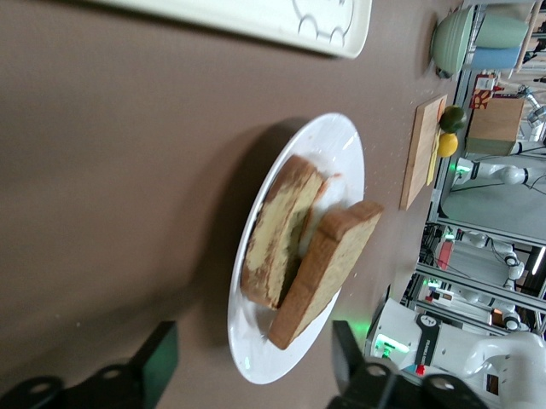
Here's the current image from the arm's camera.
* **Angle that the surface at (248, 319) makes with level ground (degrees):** 13
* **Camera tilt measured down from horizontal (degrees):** 30
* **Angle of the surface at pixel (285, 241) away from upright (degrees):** 82
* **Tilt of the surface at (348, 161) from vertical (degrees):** 75
